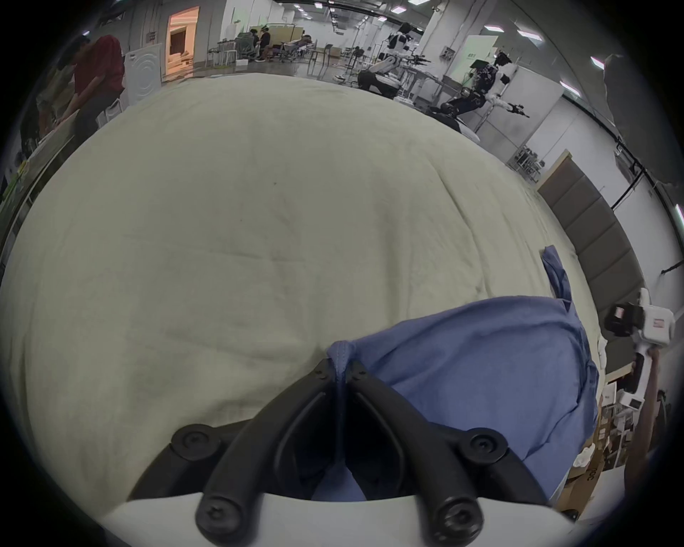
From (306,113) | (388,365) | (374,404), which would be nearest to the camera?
(374,404)

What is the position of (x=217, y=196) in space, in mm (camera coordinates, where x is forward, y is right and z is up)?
(131, -97, 61)

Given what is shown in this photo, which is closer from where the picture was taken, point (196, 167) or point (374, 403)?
point (374, 403)

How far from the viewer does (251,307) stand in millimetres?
101

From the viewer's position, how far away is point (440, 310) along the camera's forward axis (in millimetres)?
135

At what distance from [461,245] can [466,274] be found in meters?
0.036

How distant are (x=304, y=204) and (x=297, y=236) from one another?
0.109 ft

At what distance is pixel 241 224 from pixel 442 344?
0.162 m

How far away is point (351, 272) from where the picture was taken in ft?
0.424

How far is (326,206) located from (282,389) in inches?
5.12

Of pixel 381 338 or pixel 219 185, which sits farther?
pixel 219 185

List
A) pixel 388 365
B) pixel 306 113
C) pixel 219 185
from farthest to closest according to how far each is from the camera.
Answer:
1. pixel 306 113
2. pixel 219 185
3. pixel 388 365

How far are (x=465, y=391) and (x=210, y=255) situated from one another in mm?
200

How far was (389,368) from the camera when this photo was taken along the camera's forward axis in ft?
0.367

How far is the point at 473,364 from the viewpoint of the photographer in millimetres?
128

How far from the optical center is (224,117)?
204 mm

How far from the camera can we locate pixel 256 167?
15.8cm

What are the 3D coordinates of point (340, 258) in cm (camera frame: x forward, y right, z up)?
(13.2, -0.1, 1.1)

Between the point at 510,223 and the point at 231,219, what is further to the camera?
the point at 510,223

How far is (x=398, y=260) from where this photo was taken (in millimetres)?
146

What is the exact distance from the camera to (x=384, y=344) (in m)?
0.112

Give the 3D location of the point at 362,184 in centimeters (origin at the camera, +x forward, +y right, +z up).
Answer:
(18.2, 1.9, 8.7)

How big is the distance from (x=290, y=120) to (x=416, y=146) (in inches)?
8.69
